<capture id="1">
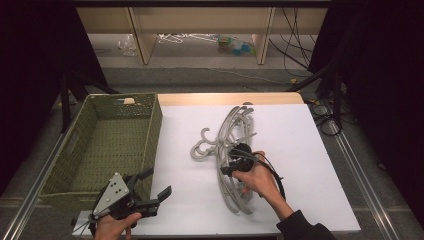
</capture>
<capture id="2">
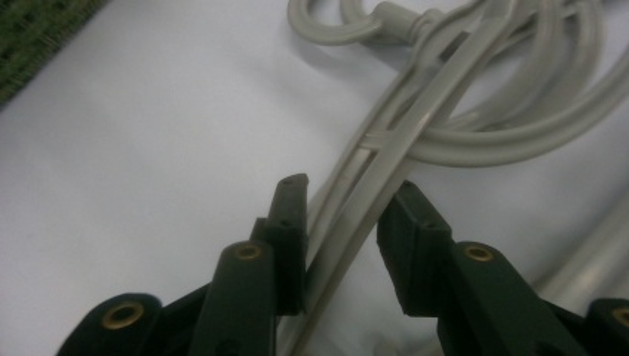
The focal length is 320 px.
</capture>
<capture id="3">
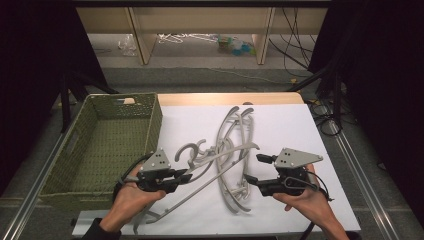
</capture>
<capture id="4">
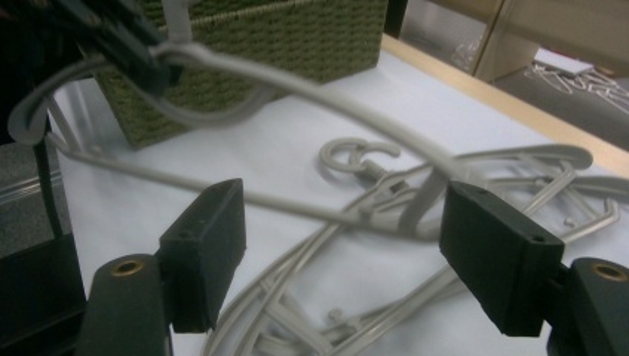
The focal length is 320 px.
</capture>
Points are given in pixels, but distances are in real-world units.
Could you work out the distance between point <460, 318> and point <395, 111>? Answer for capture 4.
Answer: 27.2 cm
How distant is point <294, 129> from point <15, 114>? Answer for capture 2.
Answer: 19.3 cm
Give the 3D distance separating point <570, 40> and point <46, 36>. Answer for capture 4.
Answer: 181.8 cm
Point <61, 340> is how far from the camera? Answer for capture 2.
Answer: 16.8 cm
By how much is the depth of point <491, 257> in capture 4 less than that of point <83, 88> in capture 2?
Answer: 13.0 cm
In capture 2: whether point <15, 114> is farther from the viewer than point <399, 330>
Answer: yes
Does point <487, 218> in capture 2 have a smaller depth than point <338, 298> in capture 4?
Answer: yes
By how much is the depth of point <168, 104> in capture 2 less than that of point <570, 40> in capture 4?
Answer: 119.4 cm
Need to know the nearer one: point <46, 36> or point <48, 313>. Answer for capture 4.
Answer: point <46, 36>
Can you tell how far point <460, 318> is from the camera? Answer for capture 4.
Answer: 23.9 cm
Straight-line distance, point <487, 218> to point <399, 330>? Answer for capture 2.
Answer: 6.2 cm
